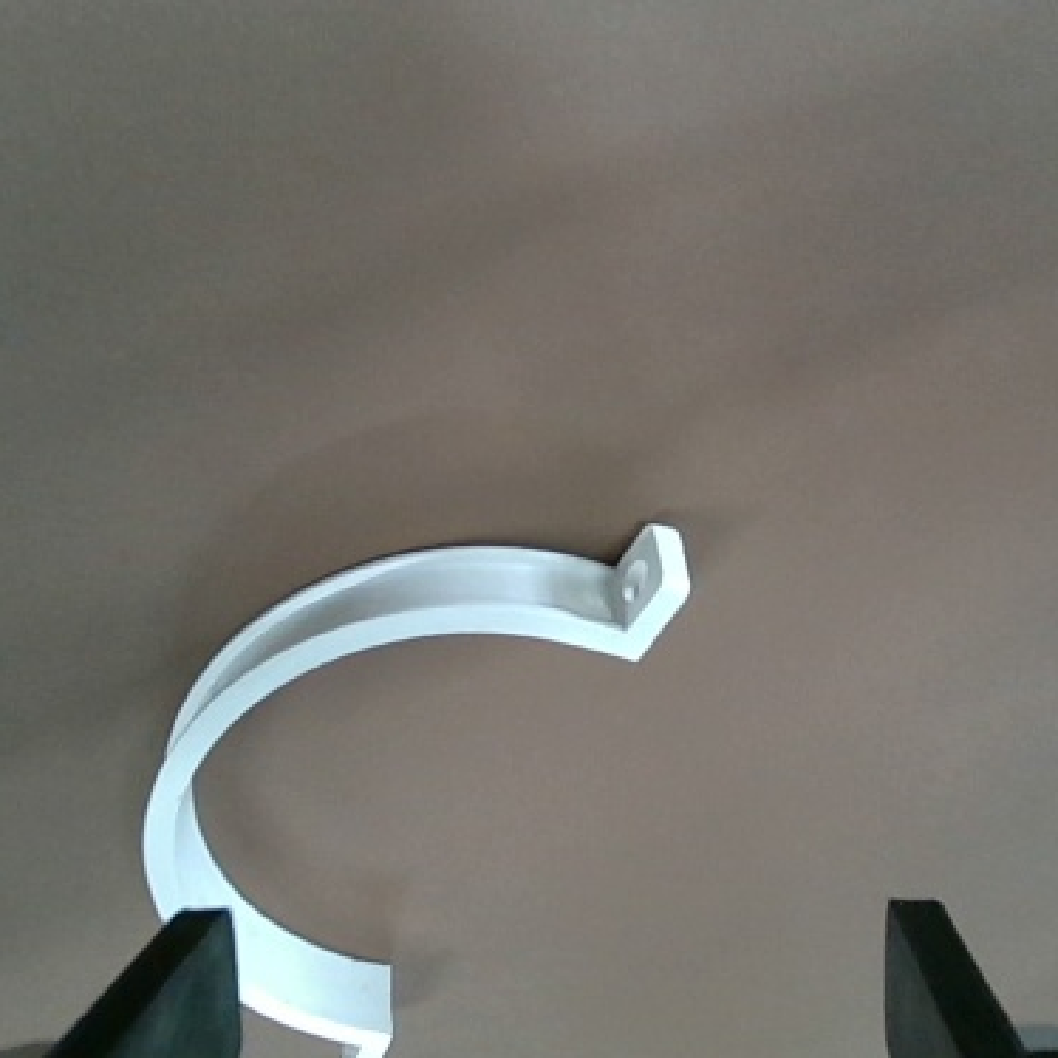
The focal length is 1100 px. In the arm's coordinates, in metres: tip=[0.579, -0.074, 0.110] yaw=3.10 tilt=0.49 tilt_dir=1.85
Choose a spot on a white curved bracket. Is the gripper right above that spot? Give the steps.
White curved bracket: at (473, 589)
Going straight down, the gripper lands at: (508, 518)
Gap right in the image ≈ -0.010 m
Gap up in the image ≈ -0.007 m
Image right, in the arm's axes = (cos(yaw), sin(yaw)) = (cos(3.10), sin(3.10)) = (-0.999, 0.042)
Image up, in the arm's axes = (-sin(yaw), cos(yaw)) = (-0.042, -0.999)
Move = gap right * image right + gap up * image up = -0.010 * (-0.999, 0.042) + (-0.007) * (-0.042, -0.999) = (0.010, 0.007) m
New position = tip + move = (0.579, -0.074) + (0.010, 0.007) = (0.589, -0.067) m
Length of the move = sqrt(0.010^2 + 0.007^2) = 0.012 m
Lined up (within 0.02 m)? 0.012 < 0.02, so yes
